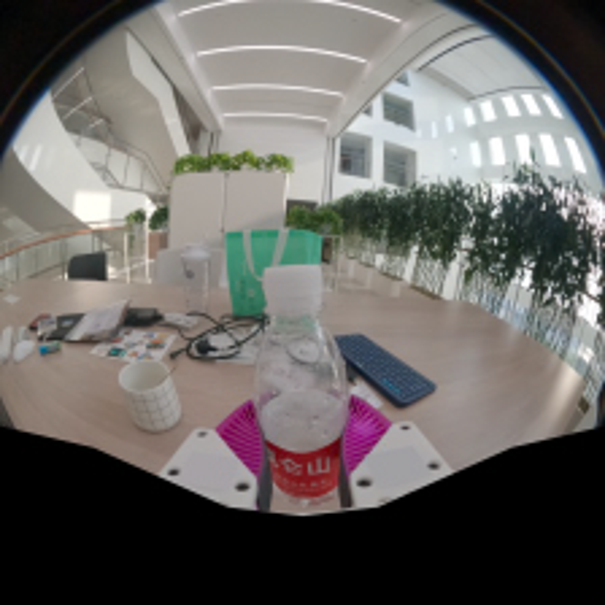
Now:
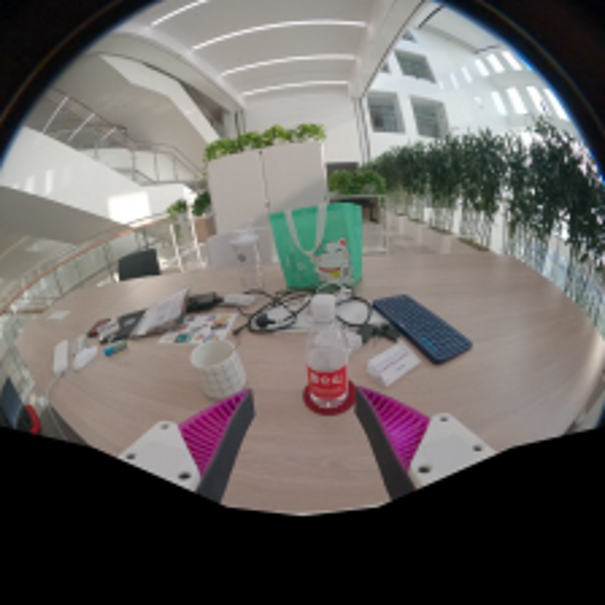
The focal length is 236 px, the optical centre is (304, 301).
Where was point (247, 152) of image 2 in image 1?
[213, 173]
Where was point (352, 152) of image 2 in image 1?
[314, 191]
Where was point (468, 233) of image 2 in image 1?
[420, 280]
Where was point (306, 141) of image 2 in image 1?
[273, 172]
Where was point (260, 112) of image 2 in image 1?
[235, 136]
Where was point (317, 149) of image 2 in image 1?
[282, 182]
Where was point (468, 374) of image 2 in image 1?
[435, 416]
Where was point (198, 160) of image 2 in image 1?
[165, 173]
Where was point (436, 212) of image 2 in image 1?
[389, 258]
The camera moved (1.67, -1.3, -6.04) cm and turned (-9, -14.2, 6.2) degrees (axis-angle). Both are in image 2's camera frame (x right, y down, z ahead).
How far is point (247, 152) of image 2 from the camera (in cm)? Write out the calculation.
In image 1: (213, 173)
Lens distortion: too large to triangulate
Depth ≈ 245.1 cm
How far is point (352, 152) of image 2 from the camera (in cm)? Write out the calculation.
In image 1: (314, 191)
Lens distortion: too large to triangulate
Depth ≈ 527.7 cm
